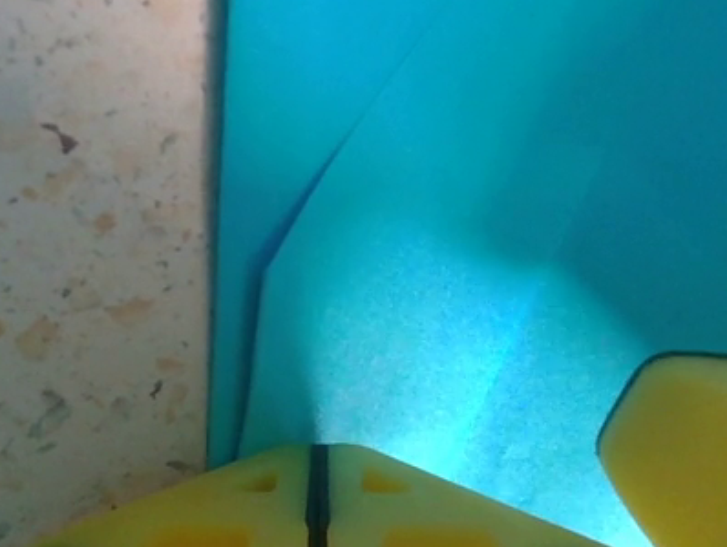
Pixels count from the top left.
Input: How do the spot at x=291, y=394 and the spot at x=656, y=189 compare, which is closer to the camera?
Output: spot at x=291, y=394
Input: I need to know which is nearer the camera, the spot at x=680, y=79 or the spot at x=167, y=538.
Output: spot at x=167, y=538
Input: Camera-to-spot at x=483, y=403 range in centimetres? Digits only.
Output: 10.8
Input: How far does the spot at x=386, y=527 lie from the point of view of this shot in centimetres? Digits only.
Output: 7.0
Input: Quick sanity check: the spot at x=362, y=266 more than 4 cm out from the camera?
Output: Yep
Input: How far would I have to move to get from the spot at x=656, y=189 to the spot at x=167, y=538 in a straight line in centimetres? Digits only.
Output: 8.5
